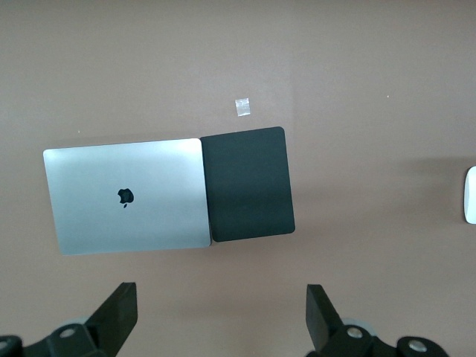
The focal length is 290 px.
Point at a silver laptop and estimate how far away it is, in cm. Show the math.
Pixel: (124, 197)
Edge pixels: (51, 203), (205, 192)
Apparent span = sqrt((205 - 51)**2 + (203 - 192)**2) = 154 px
Physical span ~ 29.8 cm
Distance = focal length * physical span / apparent span = 290 * 29.8 / 154 = 56.1 cm
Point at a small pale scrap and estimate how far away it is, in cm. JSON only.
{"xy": [242, 103], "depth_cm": 52.8}
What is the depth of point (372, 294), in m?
0.579
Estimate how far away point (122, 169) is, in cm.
53.5
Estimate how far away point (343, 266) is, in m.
0.572
